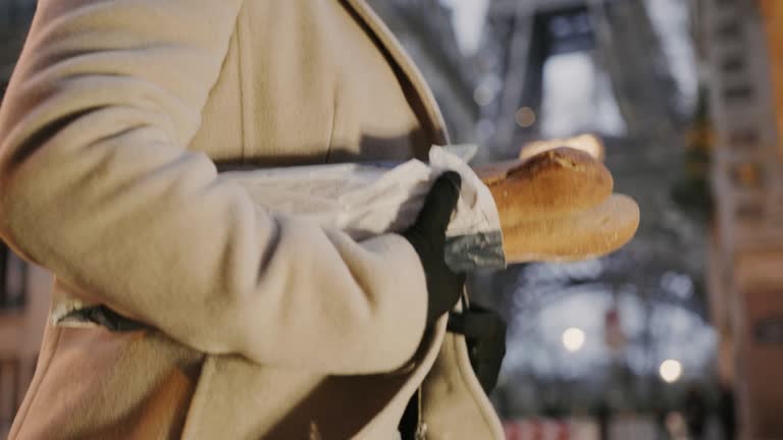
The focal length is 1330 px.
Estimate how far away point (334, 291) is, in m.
1.179
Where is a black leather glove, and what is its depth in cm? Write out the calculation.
Pixel: (436, 242)
Edges: (432, 322), (440, 175)
Size in pixels = sqrt((440 - 432)^2 + (322 - 175)^2) = 147 px
Real size ≈ 13.9 cm
Depth = focal length * real size / size in pixels = 1330 * 13.9 / 147 = 125.8 cm
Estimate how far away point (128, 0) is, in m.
1.235
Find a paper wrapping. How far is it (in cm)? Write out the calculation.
Pixel: (382, 201)
Edges: (219, 174), (499, 221)
Size in pixels = sqrt((499 - 219)^2 + (221 - 174)^2) = 284 px
Real size ≈ 27.3 cm
Depth = focal length * real size / size in pixels = 1330 * 27.3 / 284 = 127.8 cm
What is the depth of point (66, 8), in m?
1.245
